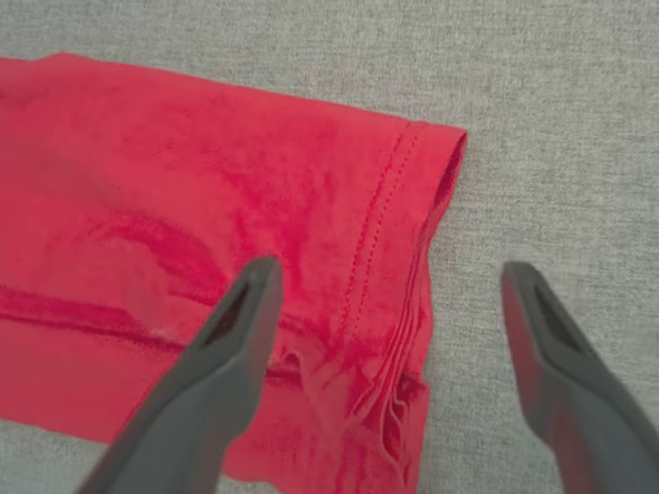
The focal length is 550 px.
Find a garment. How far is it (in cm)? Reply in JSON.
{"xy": [124, 247], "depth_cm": 19.6}
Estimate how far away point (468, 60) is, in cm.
18.6
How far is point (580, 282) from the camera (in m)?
0.170
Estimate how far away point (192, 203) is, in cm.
18.8
